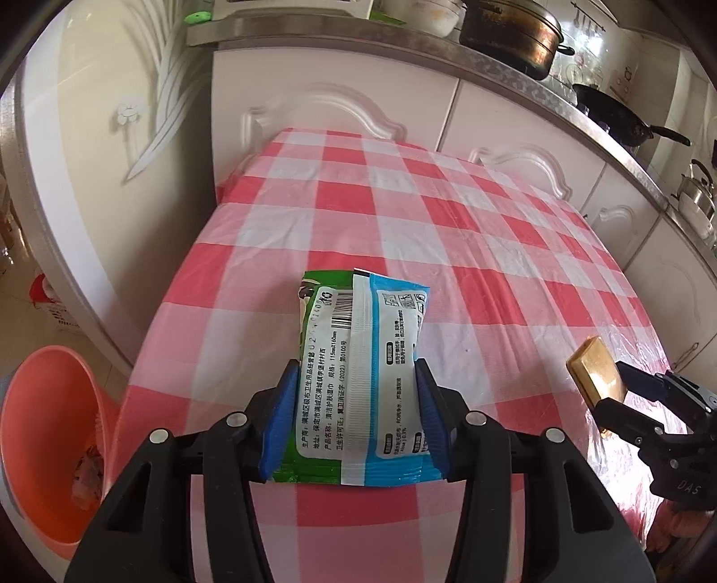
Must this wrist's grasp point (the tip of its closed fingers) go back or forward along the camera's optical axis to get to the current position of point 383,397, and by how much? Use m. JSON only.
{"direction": "back", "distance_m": 0.026}

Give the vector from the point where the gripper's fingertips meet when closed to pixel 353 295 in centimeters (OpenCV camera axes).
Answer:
(-0.3, -3.5, 0.4)

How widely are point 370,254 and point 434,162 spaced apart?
26.2 centimetres

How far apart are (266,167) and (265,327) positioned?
20.7cm

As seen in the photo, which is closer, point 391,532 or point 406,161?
point 391,532

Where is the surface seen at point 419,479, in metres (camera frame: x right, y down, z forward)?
(0.026, 0.080, 0.100)

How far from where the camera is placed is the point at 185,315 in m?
0.139

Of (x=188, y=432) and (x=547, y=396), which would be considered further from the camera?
(x=547, y=396)

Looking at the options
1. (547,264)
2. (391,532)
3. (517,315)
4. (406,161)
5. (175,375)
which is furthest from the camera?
(406,161)

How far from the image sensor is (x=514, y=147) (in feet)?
1.308

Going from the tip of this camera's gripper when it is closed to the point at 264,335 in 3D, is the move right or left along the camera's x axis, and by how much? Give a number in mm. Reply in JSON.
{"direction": "left", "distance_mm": 52}

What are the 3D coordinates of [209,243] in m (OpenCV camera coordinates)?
(-0.111, -0.039, 0.179)

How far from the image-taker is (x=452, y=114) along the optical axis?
1.197 ft

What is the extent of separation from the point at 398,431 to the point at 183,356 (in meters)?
0.114

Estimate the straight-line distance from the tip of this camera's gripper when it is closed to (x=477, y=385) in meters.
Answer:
0.072

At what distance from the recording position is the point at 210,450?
0.058 meters

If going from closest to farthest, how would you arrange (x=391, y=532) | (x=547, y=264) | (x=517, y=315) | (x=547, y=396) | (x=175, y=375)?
(x=391, y=532)
(x=175, y=375)
(x=547, y=396)
(x=517, y=315)
(x=547, y=264)

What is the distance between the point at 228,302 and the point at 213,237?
0.066 metres

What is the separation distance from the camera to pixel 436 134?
395mm

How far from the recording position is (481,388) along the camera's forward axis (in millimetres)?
144

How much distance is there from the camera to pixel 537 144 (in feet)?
1.262

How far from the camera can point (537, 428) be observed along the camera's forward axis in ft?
0.424

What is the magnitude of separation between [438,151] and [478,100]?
0.123 m

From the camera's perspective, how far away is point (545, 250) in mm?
268

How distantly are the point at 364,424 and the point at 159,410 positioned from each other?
0.334 ft

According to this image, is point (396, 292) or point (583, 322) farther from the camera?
point (583, 322)

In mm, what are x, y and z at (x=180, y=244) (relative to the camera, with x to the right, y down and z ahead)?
(-391, -114, 499)
